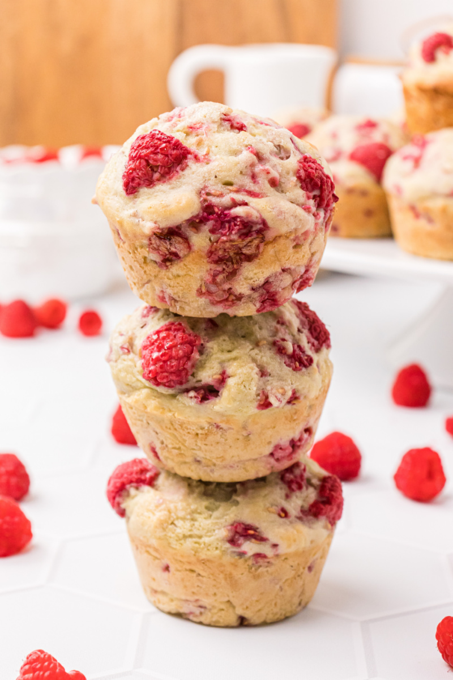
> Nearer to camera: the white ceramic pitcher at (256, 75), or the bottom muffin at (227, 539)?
That would be the bottom muffin.
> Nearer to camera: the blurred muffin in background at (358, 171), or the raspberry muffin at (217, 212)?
That would be the raspberry muffin.
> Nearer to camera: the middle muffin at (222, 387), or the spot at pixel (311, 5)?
That would be the middle muffin at (222, 387).
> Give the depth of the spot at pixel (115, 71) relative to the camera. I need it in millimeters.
Looks like 986 mm.
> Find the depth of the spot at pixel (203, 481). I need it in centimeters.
Approximately 43.7 cm.
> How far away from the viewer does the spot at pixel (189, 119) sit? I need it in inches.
Roughly 16.1 in.
